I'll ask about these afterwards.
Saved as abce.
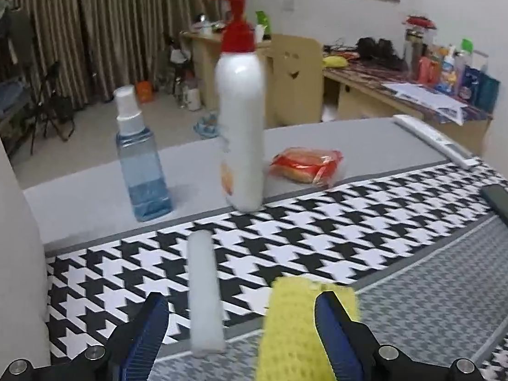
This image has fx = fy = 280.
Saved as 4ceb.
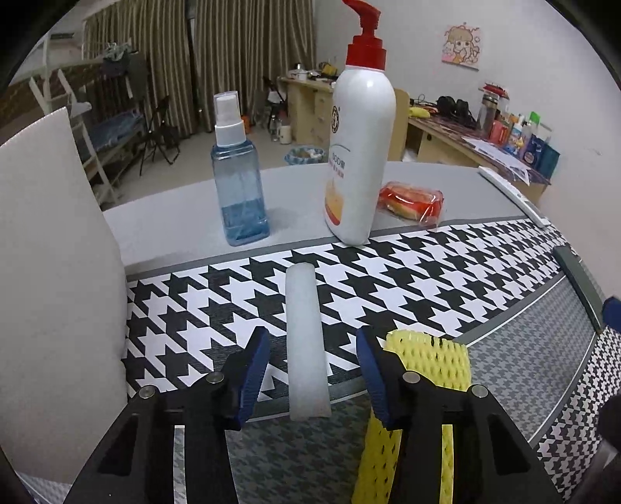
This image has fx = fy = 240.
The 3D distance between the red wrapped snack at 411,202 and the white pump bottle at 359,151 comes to 113 millimeters.
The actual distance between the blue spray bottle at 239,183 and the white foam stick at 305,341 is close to 125 millimeters.
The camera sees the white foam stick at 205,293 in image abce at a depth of 205 millimeters.
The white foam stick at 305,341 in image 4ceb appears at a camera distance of 143 millimeters.
